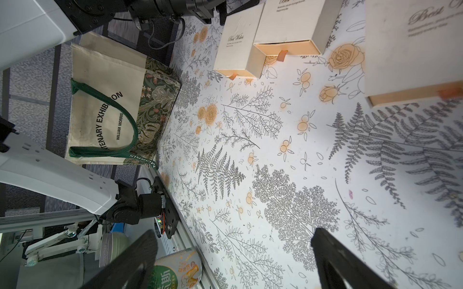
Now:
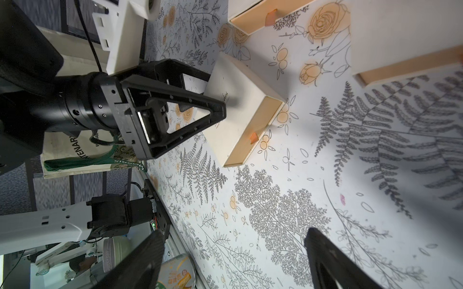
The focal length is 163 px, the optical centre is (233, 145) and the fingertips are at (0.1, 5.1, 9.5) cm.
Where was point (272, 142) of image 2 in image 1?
[291, 146]
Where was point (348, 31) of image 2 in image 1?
[360, 66]
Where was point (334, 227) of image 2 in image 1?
[342, 217]
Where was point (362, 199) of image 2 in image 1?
[366, 194]
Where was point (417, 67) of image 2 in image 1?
[412, 96]
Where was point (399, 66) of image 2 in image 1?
[400, 94]
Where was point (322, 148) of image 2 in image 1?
[335, 153]
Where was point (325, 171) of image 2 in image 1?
[337, 171]
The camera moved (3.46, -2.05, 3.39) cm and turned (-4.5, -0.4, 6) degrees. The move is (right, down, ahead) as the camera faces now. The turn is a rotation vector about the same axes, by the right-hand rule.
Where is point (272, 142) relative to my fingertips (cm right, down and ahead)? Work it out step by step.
Same point in image 1: (291, 146)
Lens distortion: small
With the camera's turn undone = (291, 146) rotated by (4.5, 0.4, -6) degrees = (292, 127)
Shift in x = 292 − 272 = 20 px
Pixels from centre = 292 − 233 = 59 px
Depth = (focal length × move right − pixels from centre × move ahead) ÷ shift = (163 × 3.46 − 59 × 3.39) ÷ 20 = (563.98 − 200.01) ÷ 20 = 363.97 ÷ 20 = 18.2 cm
Right of the camera = (x − centre x) × depth ÷ focal length = (272 − 233) × 18.2 ÷ 163 = 4.4 cm
Down from the camera = (y − centre y) × depth ÷ focal length = (142 − 145) × 18.2 ÷ 163 = -0.3 cm
From the fingertips = (right, down, depth) − fingertips = (4.4, -0.3, 18.2) − (0.1, 5.1, 9.5) = (4.3, -5.4, 8.7) cm
If I closed now, would that point be between the fingertips? no
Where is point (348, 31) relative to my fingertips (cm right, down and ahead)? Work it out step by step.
Same point in image 1: (360, 66)
Lens distortion: small, but non-square pixels can throw off triangulation
Depth by eye ≈ 12.7 cm
Right of the camera ≈ 9.0 cm
Down from the camera ≈ -8.3 cm
From the fingertips = (right, down, depth) − fingertips = (9.0, -8.3, 12.7) − (0.1, 5.1, 9.5) = (8.9, -13.4, 3.2) cm
If I closed now, would that point be between the fingertips? no
